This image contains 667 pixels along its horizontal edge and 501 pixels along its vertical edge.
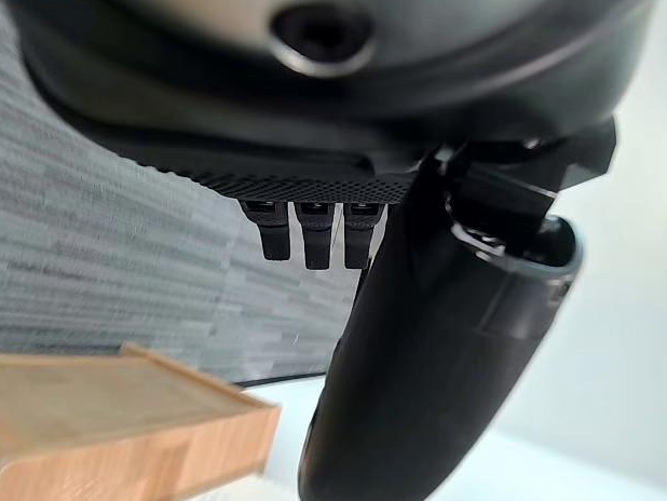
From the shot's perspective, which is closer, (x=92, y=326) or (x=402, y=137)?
(x=402, y=137)

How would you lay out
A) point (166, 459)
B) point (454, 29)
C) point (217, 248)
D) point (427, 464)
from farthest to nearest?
point (217, 248)
point (166, 459)
point (427, 464)
point (454, 29)

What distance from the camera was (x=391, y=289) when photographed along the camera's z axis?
0.07m

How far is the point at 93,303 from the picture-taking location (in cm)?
70.6

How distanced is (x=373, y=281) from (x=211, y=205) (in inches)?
36.35

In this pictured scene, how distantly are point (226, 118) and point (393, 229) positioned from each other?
0.04m

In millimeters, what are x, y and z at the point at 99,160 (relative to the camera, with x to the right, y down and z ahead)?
(-466, -179, 688)

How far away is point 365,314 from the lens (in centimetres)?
7.5

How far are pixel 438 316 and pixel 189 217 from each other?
90.4 cm

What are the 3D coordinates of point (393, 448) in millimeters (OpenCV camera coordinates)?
(14, 45, 72)

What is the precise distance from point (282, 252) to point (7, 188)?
652mm

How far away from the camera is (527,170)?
0.196ft

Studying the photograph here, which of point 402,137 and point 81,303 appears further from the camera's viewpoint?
point 81,303

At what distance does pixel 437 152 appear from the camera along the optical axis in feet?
0.21

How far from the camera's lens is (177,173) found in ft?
0.26

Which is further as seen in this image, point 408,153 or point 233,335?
point 233,335

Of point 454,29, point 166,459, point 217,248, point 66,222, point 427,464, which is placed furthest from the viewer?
point 217,248

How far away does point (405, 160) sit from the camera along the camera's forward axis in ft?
0.21

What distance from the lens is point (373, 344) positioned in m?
0.07

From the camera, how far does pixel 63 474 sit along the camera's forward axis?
0.931 ft

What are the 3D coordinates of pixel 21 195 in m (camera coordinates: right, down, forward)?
(-0.539, -0.093, 0.594)

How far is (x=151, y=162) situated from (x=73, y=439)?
372 millimetres

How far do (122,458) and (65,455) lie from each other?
0.05 metres
